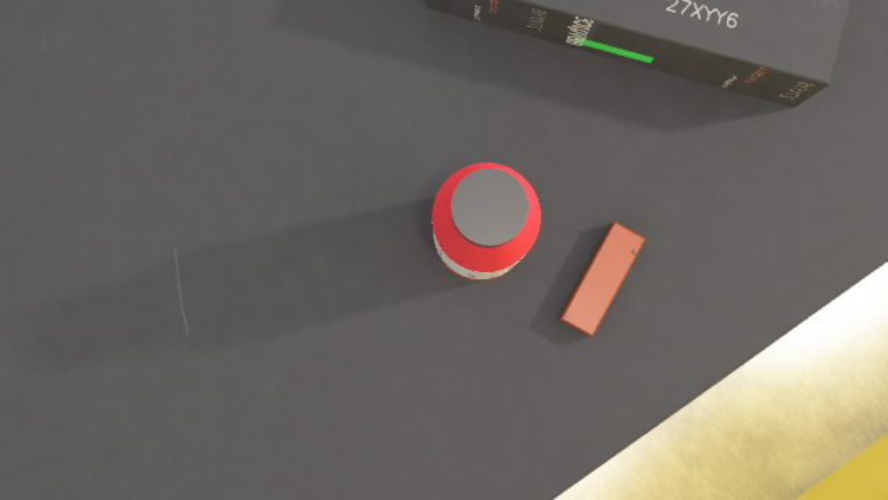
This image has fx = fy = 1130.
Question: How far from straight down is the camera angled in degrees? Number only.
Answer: 4

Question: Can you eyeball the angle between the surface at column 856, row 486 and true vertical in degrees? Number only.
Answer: 0

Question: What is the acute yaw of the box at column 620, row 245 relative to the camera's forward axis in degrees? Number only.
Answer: 30

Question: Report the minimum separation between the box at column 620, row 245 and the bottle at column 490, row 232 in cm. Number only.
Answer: 3.1

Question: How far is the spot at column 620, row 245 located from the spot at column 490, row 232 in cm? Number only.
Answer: 13.0

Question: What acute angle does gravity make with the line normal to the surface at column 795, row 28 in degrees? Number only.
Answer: 0

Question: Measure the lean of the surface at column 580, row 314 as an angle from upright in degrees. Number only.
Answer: 90

